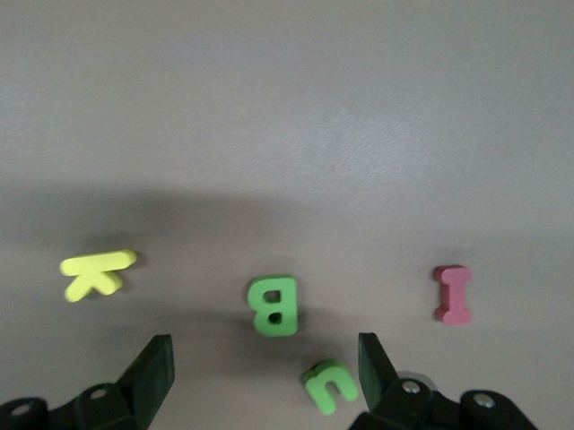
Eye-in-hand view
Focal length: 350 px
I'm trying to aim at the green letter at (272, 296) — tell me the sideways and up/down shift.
0.002m right, 0.015m up.
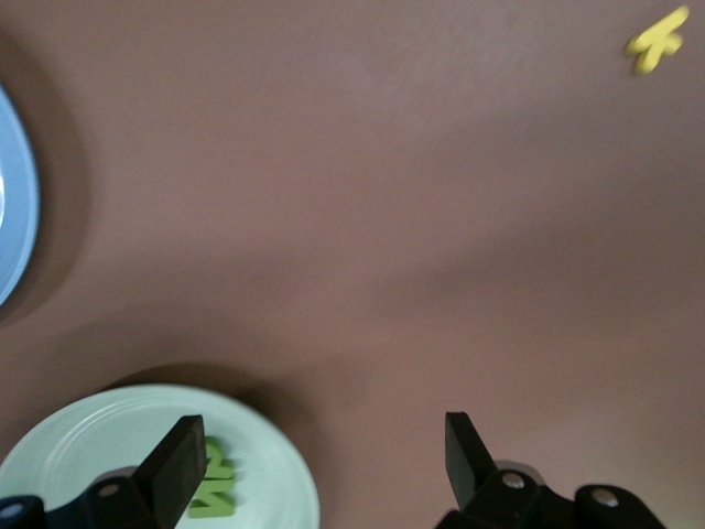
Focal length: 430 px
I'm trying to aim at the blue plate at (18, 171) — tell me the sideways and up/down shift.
0.164m left, 0.102m up.
